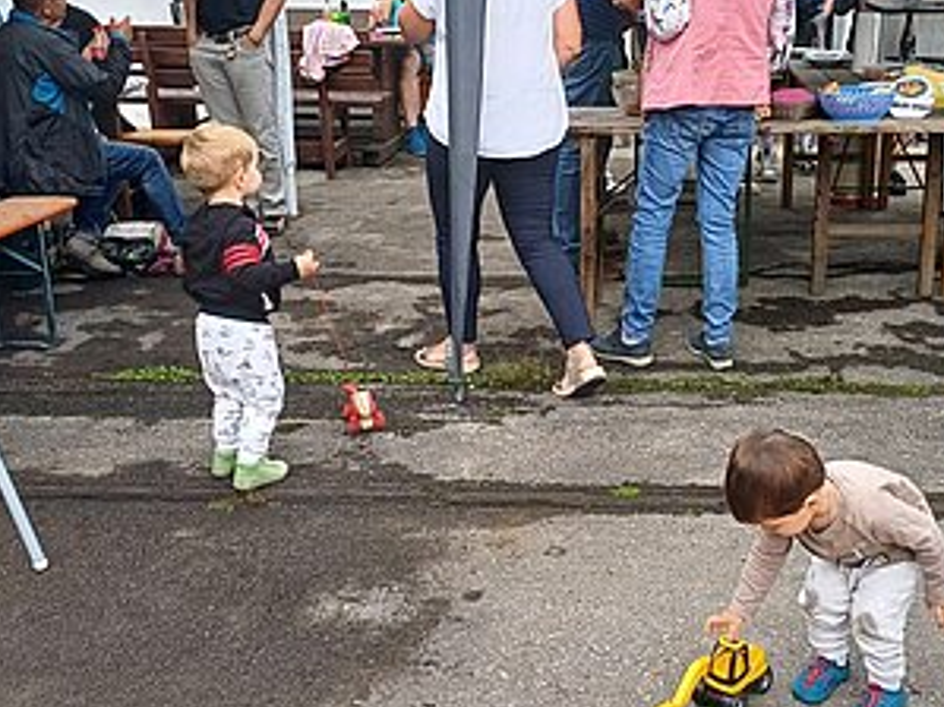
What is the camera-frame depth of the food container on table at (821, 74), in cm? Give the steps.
Edge pixels: (789, 70), (862, 77)
Real span across the line of sight ~ 33.1 cm
Span in pixels = sqrt((862 - 789)**2 + (77 - 70)**2) = 73 px
Focal length ~ 1320 px
Depth = focal length * real span / span in pixels = 1320 * 33.1 / 73 = 598.5 cm
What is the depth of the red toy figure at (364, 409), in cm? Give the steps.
Edge pixels: (359, 385), (359, 434)
Real span across the line of sight ~ 16.1 cm
Span in pixels = 434 - 385 = 49 px
Depth = focal length * real span / span in pixels = 1320 * 16.1 / 49 = 433.7 cm
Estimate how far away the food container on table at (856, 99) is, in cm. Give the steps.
Edge pixels: (818, 100), (893, 100)
Real span across the line of sight ~ 28.7 cm
Span in pixels = 893 - 818 = 75 px
Depth = focal length * real span / span in pixels = 1320 * 28.7 / 75 = 505.1 cm
